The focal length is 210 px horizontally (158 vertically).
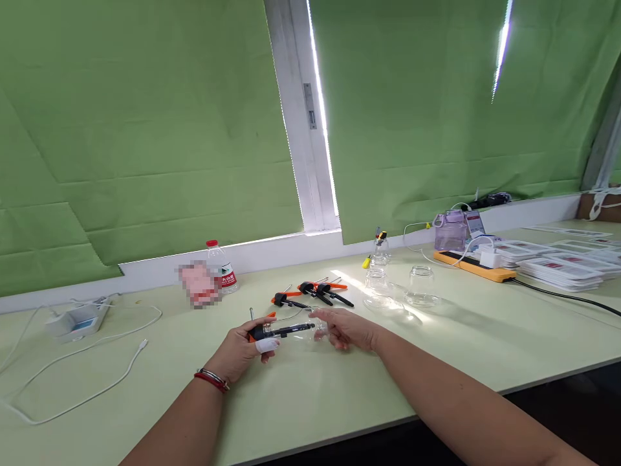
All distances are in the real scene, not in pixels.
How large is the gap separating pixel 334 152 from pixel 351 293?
61.2 cm

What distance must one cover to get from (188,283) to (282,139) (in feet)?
2.138

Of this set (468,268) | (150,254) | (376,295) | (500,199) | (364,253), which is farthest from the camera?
(500,199)

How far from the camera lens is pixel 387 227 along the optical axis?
0.870 meters

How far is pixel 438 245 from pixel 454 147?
0.544 meters

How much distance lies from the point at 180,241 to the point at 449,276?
848 millimetres

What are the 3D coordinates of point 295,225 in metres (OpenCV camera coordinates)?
(-0.058, -0.036, 0.785)

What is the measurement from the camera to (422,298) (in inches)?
19.66

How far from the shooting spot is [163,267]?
0.601 metres

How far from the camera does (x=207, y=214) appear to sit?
0.678m

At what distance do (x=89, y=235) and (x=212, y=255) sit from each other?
419 mm

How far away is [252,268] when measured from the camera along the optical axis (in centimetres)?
80.5

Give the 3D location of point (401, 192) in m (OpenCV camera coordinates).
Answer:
(0.368, -0.217, 0.865)

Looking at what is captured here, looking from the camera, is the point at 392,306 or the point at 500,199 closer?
the point at 392,306

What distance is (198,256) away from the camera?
602mm

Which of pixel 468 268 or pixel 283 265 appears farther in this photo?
pixel 283 265

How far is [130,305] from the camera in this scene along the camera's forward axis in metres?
0.619

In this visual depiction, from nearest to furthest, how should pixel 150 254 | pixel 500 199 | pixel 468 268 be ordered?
pixel 468 268, pixel 150 254, pixel 500 199

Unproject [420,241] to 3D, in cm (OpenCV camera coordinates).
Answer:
(46.5, 4.7, 91.4)

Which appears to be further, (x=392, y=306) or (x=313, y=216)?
(x=313, y=216)

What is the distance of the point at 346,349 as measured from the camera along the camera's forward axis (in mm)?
369

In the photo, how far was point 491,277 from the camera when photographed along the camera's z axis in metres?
0.575

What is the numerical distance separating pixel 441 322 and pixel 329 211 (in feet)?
1.936
